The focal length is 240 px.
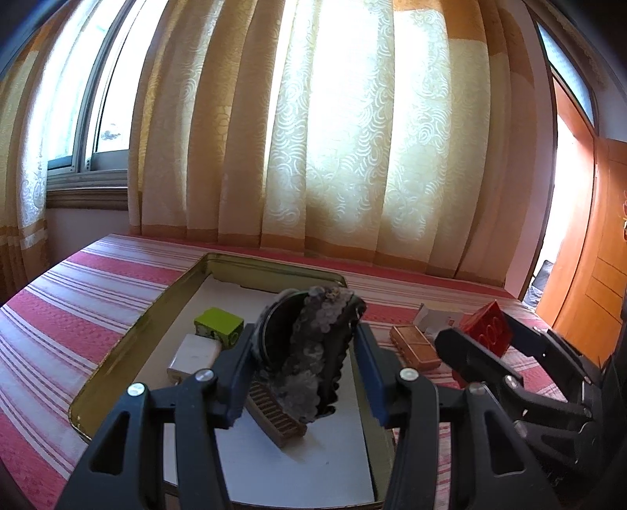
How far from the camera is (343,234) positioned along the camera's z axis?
507 millimetres

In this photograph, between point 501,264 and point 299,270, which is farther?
point 501,264

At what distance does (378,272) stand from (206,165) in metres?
0.431

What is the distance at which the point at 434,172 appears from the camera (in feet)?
1.444

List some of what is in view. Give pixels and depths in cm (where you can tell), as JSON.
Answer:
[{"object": "gold tray", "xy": [118, 353], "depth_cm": 12.8}, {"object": "green block", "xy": [218, 326], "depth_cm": 20.6}, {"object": "beaded cover", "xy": [314, 353], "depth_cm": 10.2}, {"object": "orange door", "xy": [600, 251]}, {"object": "brown flat case", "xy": [414, 345], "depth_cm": 25.9}, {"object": "white charger", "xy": [193, 355], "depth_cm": 17.6}]

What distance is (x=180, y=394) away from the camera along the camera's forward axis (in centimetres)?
6.4

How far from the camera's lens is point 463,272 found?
570 mm

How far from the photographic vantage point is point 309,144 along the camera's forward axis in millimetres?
456

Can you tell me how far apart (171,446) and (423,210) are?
57.3cm

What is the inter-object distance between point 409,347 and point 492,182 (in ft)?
1.655

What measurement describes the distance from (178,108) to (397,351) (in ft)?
1.833

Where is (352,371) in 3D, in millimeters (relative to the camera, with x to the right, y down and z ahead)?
(46, 103, 222)

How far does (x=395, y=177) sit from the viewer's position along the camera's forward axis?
47.4cm

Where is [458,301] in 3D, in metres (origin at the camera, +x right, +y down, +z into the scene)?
(0.333, 0.073, 0.445)

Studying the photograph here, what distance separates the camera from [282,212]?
46.6 cm

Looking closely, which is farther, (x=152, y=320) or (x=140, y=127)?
(x=140, y=127)

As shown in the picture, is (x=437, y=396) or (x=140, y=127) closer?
(x=437, y=396)

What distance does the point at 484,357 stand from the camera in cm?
8.1
